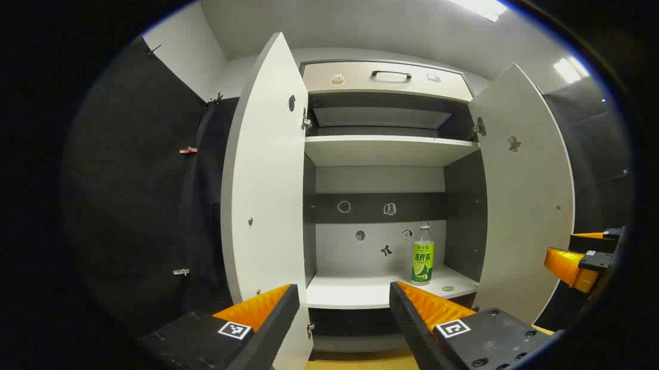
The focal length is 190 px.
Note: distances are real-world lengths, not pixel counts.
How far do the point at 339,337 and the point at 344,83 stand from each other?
2.777 feet

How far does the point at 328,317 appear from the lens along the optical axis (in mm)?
534

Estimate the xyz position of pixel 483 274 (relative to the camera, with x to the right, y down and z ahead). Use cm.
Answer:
(39.4, 25.8, 31.6)

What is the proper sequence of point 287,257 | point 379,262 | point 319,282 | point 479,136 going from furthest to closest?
point 379,262 → point 319,282 → point 479,136 → point 287,257

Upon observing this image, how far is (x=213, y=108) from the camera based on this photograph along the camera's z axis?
3.165 ft

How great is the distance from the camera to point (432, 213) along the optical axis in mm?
635

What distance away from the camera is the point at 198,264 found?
2.532 feet

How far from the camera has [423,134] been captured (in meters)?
0.679

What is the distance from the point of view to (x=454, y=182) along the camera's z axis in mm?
573

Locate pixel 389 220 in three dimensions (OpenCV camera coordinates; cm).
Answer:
(21.3, 14.2, 64.6)

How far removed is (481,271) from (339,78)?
73.4 cm

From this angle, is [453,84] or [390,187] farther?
[390,187]

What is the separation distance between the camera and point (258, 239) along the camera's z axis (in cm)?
21.1

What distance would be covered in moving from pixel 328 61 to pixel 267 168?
485 mm

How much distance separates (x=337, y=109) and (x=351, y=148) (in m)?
0.175

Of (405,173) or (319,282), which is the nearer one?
(319,282)

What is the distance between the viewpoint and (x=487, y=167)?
0.368 meters

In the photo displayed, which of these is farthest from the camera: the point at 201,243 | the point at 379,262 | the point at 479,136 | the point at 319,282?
the point at 201,243

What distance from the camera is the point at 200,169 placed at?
2.893 feet

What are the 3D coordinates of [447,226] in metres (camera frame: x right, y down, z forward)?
(0.446, 0.172, 0.606)

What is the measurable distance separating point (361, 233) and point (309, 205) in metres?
0.229

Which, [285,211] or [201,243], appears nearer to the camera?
[285,211]
